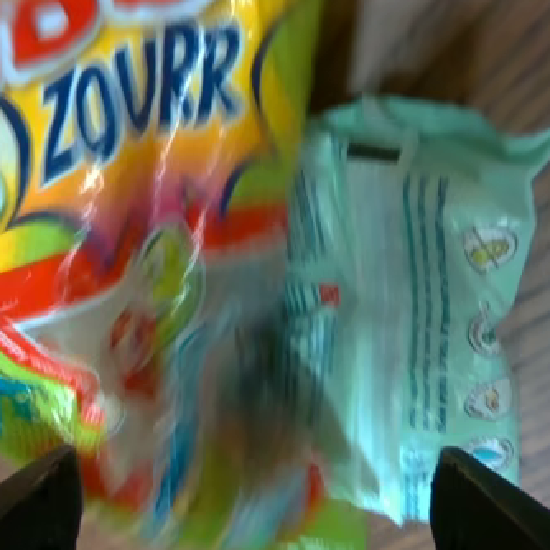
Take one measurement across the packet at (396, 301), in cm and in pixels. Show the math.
Actual size ≈ 4.6 cm
Opposite edges: (287, 284), (500, 319)
Apparent size = √((500 − 287)² + (319 − 284)²) = 216 px
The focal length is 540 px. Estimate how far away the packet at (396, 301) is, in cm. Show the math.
Distance from the camera = focal length × actual size ÷ apparent size = 540 × 4.6 ÷ 216 = 11.5 cm
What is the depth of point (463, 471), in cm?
8.1
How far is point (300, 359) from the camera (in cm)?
12.9
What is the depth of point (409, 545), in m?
0.192
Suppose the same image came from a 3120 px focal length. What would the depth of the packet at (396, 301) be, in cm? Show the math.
Distance from the camera = focal length × actual size ÷ apparent size = 3120 × 4.6 ÷ 216 = 66.4 cm
